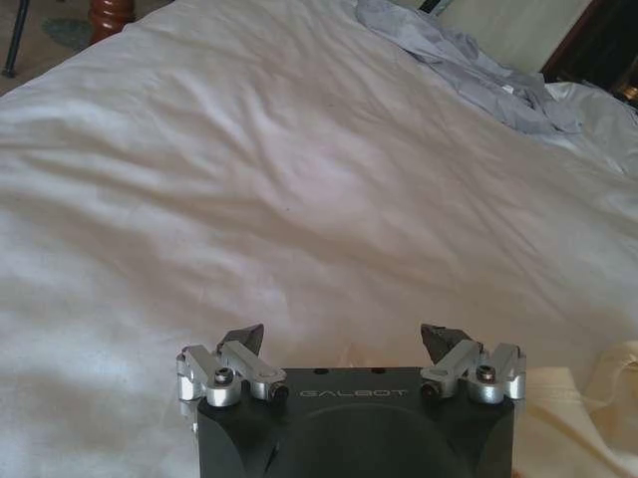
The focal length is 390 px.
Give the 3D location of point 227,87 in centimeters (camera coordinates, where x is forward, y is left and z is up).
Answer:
(43.5, 10.4, 17.5)

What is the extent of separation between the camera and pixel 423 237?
1.290ft

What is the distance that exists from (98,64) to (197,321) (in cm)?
31.5

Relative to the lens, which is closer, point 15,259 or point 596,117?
point 15,259

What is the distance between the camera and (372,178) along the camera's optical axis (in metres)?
0.423

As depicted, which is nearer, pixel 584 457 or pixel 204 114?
pixel 584 457

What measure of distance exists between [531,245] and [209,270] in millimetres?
399

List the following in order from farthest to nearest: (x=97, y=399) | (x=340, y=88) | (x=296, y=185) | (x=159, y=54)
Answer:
(x=340, y=88)
(x=159, y=54)
(x=296, y=185)
(x=97, y=399)

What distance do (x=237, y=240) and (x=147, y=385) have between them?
0.126 metres

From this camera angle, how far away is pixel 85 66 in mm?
385

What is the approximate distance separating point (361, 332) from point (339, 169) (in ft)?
0.648

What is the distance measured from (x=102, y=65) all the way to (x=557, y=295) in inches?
21.24

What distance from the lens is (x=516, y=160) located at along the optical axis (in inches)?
25.99

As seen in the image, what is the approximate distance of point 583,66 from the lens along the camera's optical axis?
2.951m

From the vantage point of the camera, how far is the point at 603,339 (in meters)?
0.406

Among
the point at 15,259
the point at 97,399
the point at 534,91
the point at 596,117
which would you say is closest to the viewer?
the point at 97,399

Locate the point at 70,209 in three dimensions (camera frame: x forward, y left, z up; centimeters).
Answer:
(24.9, 16.0, 2.2)

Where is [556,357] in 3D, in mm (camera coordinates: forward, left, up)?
(355, -214, -103)

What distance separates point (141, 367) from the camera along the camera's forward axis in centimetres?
19.8

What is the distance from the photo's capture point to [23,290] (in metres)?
0.200

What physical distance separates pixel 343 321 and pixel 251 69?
1.192 feet

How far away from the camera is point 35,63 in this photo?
1436mm
